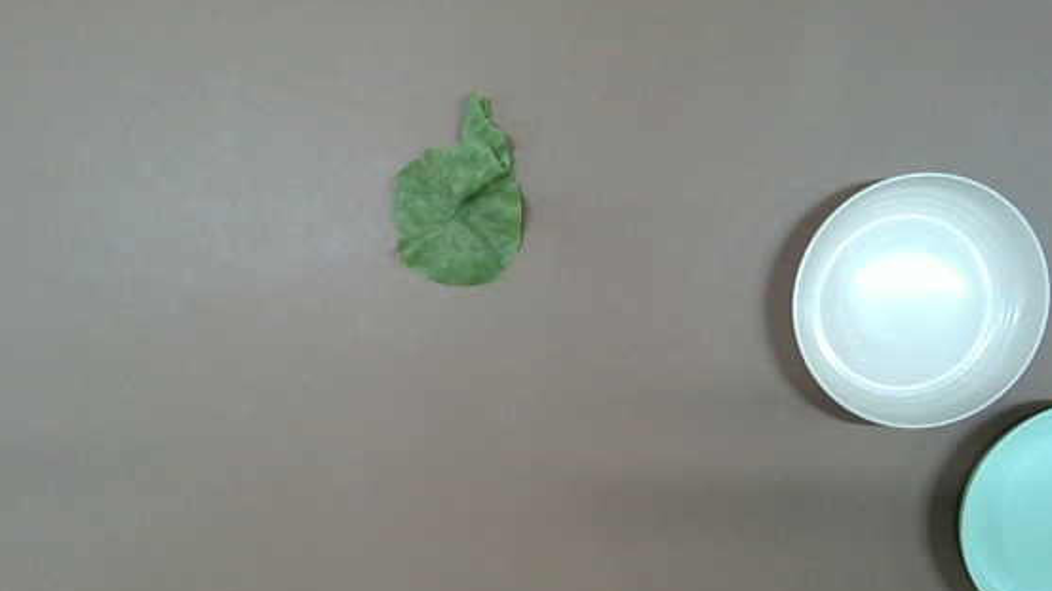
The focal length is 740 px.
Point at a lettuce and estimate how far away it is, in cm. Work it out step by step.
Position in the image: (459, 208)
Opposite edges: (392, 190), (520, 190)
Apparent size = 520 − 392 = 128 px
Real size ≈ 10.1 cm
Distance = focal length × real size / apparent size = 740 × 10.1 / 128 = 58.4 cm
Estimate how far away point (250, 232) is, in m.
0.592
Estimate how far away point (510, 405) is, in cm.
60.5
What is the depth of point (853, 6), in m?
0.567
